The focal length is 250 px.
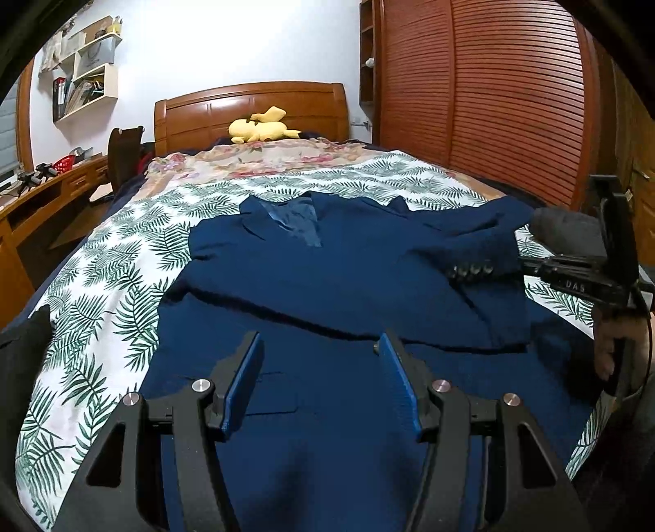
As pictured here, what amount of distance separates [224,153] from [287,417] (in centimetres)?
138.6

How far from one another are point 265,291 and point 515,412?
0.269 metres

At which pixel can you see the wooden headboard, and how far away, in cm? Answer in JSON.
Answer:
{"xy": [250, 108], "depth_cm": 138.0}

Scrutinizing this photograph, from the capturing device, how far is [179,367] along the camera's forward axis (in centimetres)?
19.9

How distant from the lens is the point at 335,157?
1141 mm

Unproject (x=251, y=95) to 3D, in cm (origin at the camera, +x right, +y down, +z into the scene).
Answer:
(-47.3, -122.9, 134.9)

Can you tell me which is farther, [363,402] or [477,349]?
[477,349]

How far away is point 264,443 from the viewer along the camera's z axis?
151mm

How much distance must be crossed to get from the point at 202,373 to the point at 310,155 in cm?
127.3

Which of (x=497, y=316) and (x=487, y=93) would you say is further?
(x=487, y=93)

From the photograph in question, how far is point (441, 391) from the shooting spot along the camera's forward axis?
0.218 ft

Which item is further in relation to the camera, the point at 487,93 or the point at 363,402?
the point at 487,93

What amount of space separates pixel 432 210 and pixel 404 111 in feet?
3.463

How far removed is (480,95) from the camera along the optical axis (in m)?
0.661

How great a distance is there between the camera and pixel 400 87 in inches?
44.01

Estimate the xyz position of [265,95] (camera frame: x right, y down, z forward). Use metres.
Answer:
(-0.382, -1.234, 1.382)

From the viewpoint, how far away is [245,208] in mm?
493

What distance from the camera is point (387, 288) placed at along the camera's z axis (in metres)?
0.297
